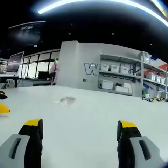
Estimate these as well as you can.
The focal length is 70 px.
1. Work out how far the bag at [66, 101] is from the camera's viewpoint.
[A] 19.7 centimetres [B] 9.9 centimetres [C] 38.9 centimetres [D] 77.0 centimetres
C
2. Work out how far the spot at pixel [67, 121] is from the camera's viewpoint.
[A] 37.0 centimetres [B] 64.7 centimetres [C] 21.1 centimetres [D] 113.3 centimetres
C
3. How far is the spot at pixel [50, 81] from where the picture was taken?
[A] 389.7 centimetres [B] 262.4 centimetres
B
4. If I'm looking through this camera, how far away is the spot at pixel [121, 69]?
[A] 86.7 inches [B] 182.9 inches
A
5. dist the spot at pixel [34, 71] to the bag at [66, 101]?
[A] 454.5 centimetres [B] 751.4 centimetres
A
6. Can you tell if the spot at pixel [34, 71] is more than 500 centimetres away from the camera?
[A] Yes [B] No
B
